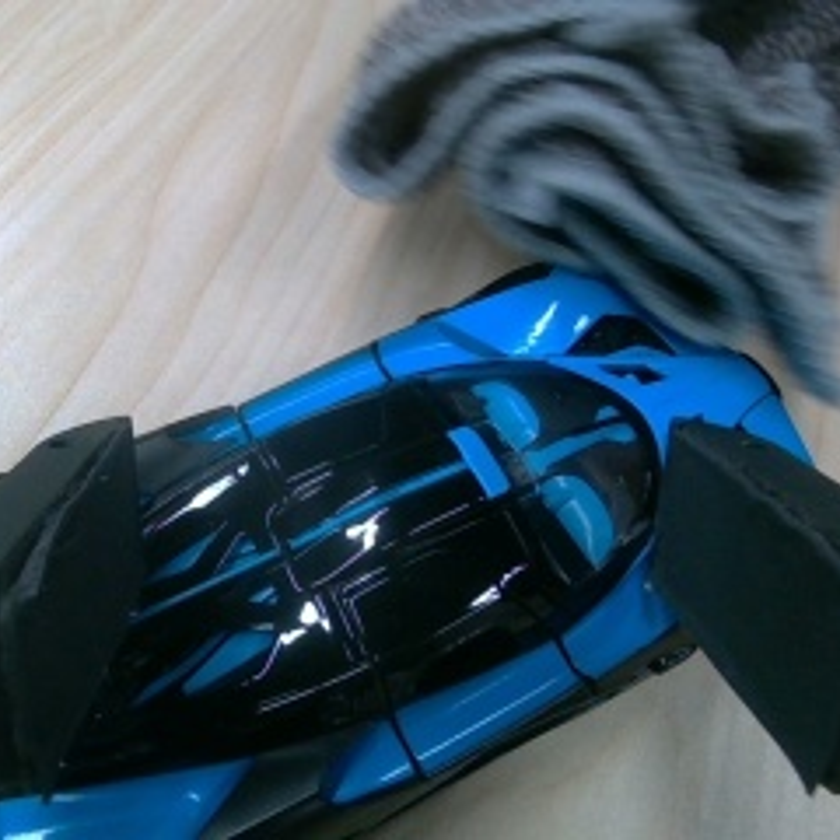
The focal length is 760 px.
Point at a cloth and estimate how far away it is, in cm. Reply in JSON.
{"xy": [638, 138], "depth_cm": 11.1}
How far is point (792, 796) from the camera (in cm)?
11.6
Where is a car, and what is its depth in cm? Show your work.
Location: (400, 607)
Edges: (270, 394), (440, 782)
Size in pixels = sqrt((440 - 270)**2 + (782 - 394)**2) = 424 px
True size ~ 5.3 cm
Distance = focal length * true size / size in pixels = 760 * 5.3 / 424 = 9.5 cm
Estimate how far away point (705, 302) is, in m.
0.107
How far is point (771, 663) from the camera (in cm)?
7.5
